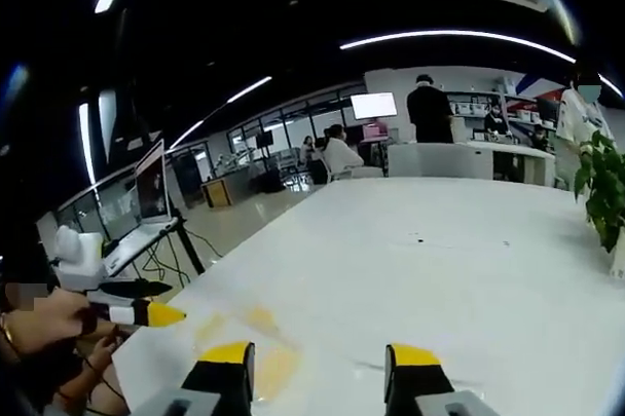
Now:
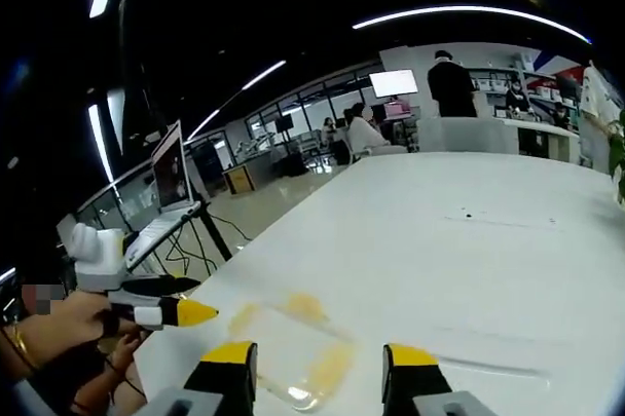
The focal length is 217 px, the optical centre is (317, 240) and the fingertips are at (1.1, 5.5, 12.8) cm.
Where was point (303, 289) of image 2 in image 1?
[265, 302]
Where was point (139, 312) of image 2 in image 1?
[114, 312]
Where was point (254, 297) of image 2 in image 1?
[221, 307]
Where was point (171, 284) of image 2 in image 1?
[144, 287]
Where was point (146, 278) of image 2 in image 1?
[122, 281]
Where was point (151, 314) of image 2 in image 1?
[125, 314]
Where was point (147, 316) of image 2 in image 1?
[121, 316]
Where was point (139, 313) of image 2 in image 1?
[114, 313]
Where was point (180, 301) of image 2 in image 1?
[151, 303]
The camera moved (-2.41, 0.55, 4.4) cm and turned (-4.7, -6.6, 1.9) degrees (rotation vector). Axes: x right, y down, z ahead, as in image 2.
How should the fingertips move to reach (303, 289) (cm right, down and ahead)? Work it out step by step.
Match in image 1: (265, 302)
Lens distortion: too large to triangulate
Depth ≈ 33.9 cm
Right of the camera = (x - centre x) * depth / focal length = (303 - 317) * 33.9 / 217 = -2.2 cm
Down from the camera = (y - centre y) * depth / focal length = (289 - 240) * 33.9 / 217 = 7.7 cm
Offset = (right, down, depth) - fingertips = (-2.2, 7.7, 33.9) - (1.1, 5.5, 12.8) = (-3.3, 2.2, 21.1) cm
Between the fingers? no
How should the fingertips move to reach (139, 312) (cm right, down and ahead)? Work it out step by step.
Match in image 1: (114, 312)
Lens distortion: too large to triangulate
Depth ≈ 15.0 cm
Right of the camera ≈ -17.5 cm
Down from the camera ≈ 7.1 cm
Offset = (right, down, depth) - fingertips = (-17.5, 7.1, 15.0) - (1.1, 5.5, 12.8) = (-18.6, 1.6, 2.2) cm
Between the fingers? no
